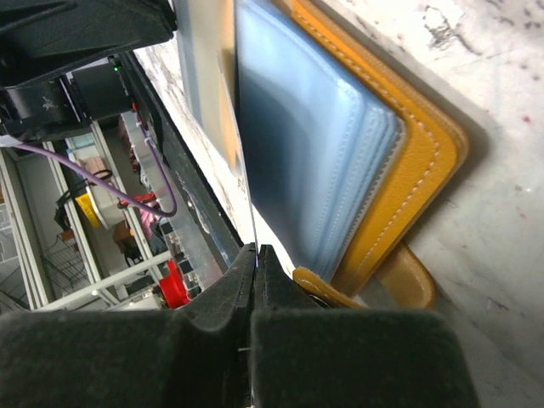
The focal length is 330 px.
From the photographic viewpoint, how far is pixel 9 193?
218.7 cm

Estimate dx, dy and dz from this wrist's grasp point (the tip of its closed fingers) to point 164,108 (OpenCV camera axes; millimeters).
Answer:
(-109, -122, 197)

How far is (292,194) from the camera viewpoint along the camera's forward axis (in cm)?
12.0

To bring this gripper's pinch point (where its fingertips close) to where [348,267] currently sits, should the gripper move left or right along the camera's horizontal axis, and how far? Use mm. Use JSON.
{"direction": "right", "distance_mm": 31}

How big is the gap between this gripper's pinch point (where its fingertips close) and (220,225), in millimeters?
183

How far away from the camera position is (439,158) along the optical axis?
0.209 feet

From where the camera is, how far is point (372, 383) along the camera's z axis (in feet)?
0.10

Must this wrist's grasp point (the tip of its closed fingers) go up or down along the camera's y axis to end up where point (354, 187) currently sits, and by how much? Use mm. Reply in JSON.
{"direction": "up", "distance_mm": 24}

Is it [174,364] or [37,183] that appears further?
[37,183]

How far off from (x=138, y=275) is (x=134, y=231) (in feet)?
0.99

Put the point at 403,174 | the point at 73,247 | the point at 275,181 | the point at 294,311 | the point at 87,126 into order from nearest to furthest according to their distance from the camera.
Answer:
1. the point at 294,311
2. the point at 403,174
3. the point at 275,181
4. the point at 87,126
5. the point at 73,247

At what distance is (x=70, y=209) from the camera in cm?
220.7

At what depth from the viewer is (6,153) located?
2337 mm

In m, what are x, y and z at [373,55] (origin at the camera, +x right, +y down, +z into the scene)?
(0.021, -0.032, 0.071)

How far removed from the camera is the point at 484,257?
7.3 centimetres

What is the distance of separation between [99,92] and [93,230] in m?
2.18

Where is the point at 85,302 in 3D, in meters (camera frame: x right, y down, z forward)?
(-1.193, 0.603, 2.079)

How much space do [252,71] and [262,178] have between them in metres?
0.04

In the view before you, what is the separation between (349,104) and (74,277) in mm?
2488

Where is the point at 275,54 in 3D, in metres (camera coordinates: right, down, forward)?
(0.000, -0.043, 0.093)

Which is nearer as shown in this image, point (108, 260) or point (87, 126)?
point (87, 126)

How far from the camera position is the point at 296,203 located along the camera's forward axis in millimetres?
122

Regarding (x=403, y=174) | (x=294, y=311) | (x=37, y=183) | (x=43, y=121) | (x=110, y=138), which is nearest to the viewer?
(x=294, y=311)

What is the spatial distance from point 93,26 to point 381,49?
128 mm

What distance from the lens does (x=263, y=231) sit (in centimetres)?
20.3

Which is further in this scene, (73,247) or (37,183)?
(37,183)
